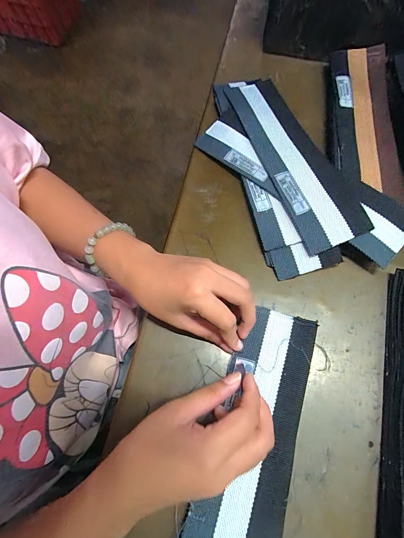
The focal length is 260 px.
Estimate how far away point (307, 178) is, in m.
0.322
